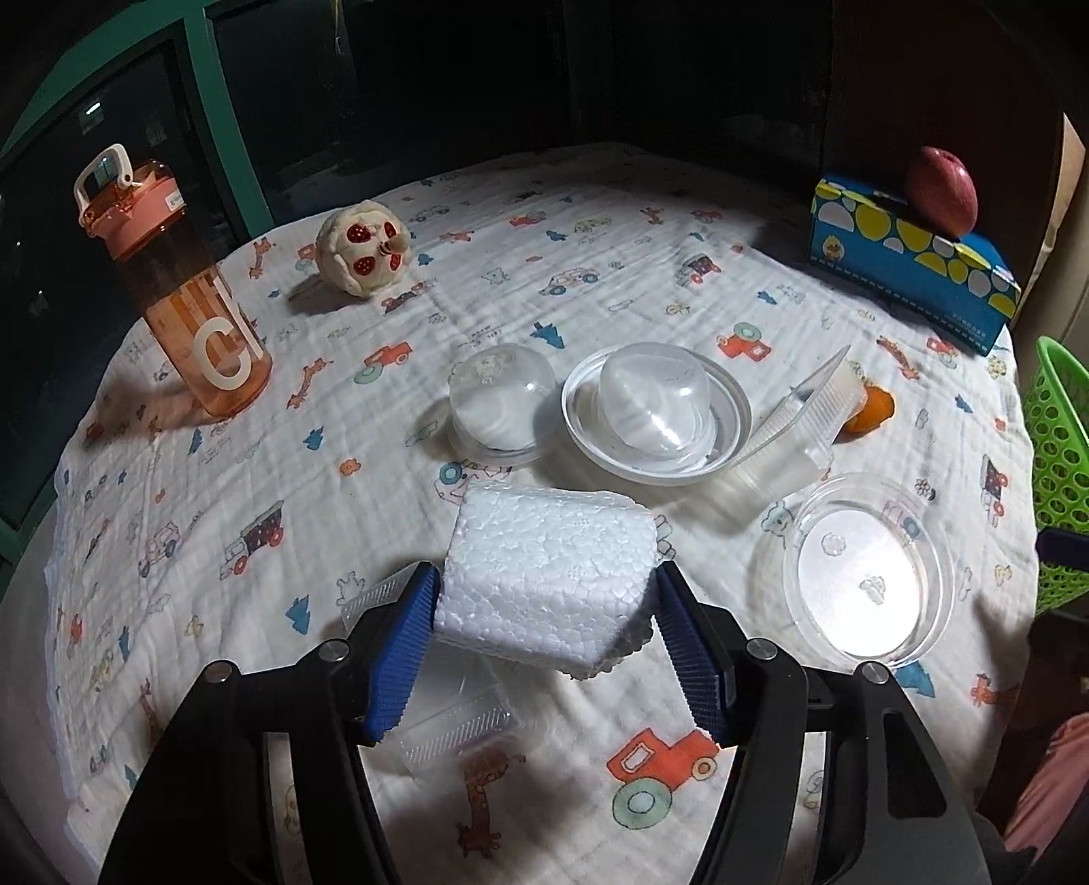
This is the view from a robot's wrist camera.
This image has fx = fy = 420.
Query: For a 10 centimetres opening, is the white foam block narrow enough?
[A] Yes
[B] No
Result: A
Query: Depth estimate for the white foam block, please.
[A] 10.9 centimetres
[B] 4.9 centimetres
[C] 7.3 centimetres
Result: A
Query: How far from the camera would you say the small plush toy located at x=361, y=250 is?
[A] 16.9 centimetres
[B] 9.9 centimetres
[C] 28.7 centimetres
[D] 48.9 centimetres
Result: C
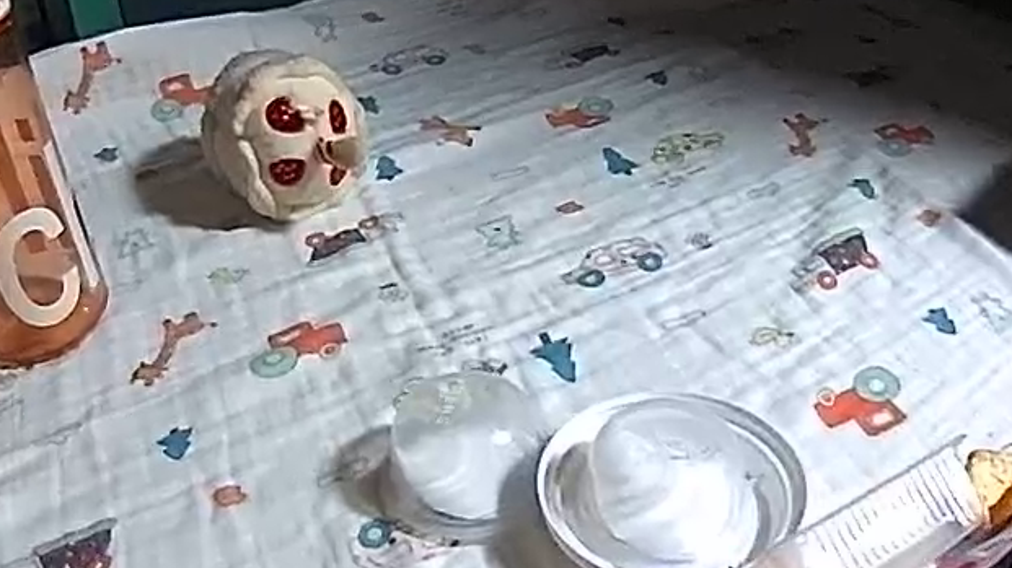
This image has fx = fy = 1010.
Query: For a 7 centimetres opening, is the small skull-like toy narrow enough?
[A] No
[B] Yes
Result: A
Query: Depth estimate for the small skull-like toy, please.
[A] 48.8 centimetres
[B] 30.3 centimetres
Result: A
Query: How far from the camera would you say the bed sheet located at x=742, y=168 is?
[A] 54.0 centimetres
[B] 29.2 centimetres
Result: A
